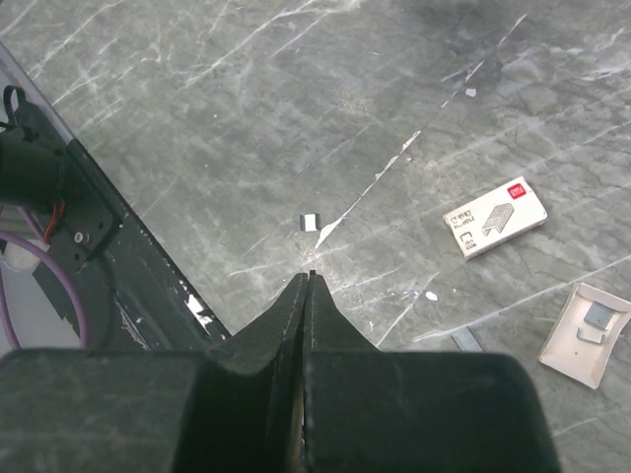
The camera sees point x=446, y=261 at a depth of 26.0cm.
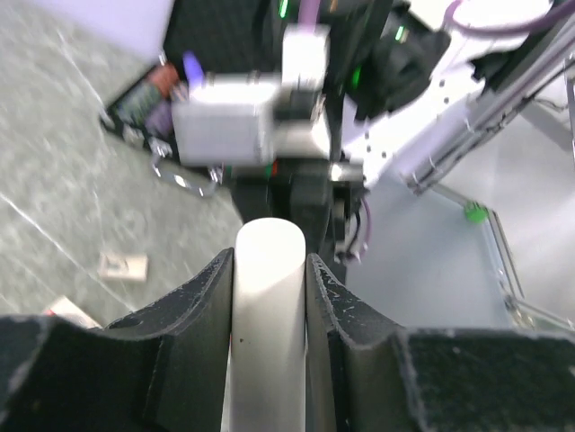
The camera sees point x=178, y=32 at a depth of 63.9cm.
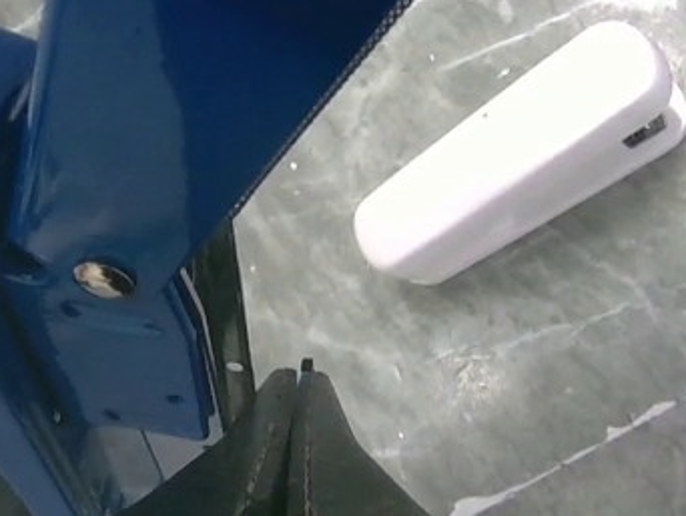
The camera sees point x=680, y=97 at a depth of 24.7cm.
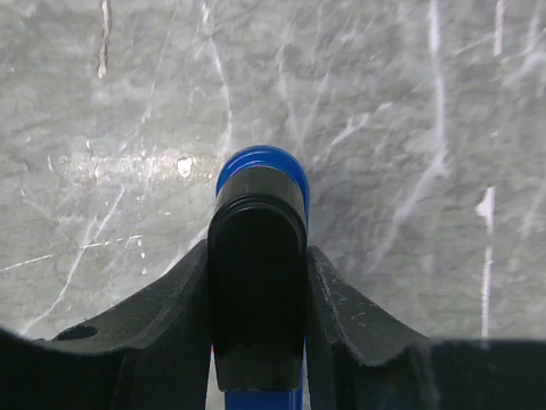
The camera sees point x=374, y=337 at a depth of 7.5cm.
